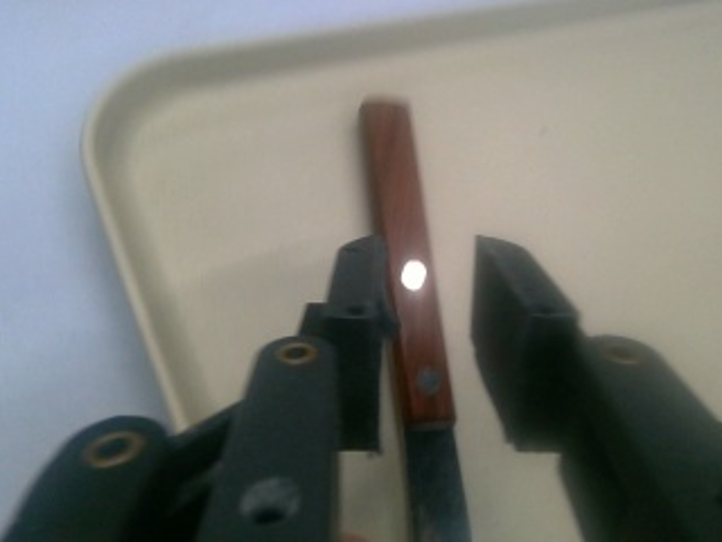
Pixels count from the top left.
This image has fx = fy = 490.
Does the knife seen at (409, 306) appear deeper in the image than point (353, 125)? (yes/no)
no
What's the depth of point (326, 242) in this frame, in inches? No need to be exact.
5
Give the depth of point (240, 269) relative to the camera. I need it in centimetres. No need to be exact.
13
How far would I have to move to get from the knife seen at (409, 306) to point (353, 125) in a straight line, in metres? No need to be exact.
0.07
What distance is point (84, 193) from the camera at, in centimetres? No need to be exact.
13
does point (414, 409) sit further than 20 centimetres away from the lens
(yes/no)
no
